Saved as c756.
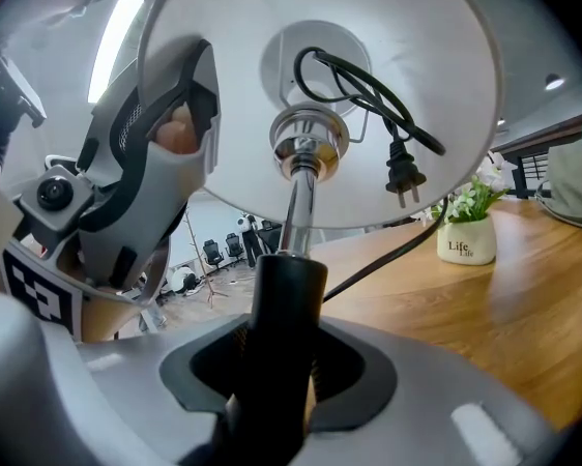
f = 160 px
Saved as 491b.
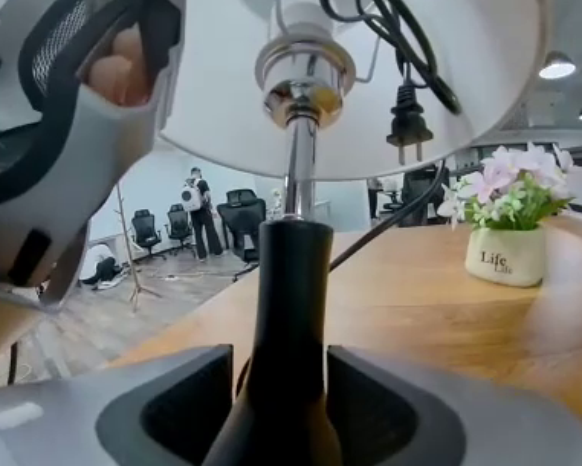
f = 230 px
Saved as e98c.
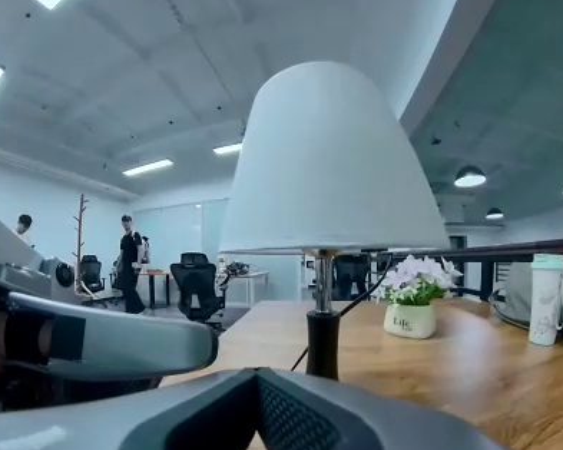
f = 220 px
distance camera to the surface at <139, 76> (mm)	2519
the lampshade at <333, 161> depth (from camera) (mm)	131
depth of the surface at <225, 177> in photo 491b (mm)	4482
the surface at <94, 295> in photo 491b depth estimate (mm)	2496
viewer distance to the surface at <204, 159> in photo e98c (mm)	4867
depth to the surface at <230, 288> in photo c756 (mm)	2793
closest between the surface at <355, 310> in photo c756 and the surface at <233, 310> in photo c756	surface at <355, 310> in photo c756
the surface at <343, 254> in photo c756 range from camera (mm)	528
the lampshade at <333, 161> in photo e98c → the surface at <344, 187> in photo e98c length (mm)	19
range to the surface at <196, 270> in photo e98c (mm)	2082
